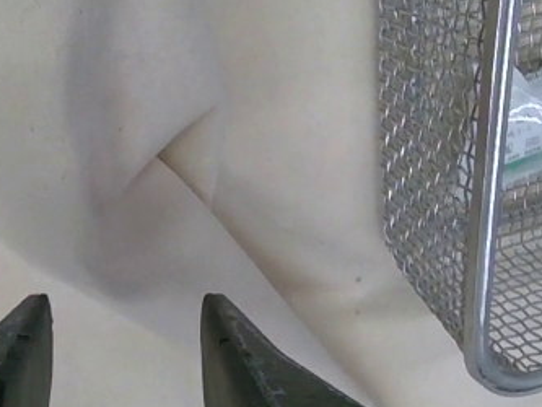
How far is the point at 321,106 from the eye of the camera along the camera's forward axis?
23.8 cm

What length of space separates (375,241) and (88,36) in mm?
133

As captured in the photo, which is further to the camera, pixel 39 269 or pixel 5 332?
pixel 39 269

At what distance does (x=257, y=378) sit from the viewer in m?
0.097

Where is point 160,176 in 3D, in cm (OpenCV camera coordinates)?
(-3.6, -0.9, 22.3)

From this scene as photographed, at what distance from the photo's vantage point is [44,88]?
0.195 m

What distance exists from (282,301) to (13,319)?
0.511 feet

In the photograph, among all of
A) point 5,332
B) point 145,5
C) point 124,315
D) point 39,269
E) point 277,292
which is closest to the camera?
point 5,332

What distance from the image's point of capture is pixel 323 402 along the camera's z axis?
0.091 m

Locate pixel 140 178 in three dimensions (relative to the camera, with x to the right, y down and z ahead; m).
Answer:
(-0.042, -0.008, 0.221)

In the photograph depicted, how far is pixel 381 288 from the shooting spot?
0.283 metres

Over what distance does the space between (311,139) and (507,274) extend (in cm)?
10.0

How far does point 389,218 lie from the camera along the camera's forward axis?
0.257 meters

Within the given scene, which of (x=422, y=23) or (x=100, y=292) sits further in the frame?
(x=100, y=292)

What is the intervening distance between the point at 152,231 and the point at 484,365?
10.8 centimetres

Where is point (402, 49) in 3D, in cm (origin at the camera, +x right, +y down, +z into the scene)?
(3.8, -4.6, 22.3)

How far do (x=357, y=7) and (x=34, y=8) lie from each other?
0.100 meters

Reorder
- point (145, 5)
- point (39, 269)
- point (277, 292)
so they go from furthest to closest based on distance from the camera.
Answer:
point (277, 292)
point (39, 269)
point (145, 5)

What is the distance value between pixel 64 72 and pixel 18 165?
31 millimetres

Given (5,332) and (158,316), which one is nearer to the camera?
(5,332)

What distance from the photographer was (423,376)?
31.5cm

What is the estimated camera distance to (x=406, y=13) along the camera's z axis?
0.217m

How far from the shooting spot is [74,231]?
0.714 feet
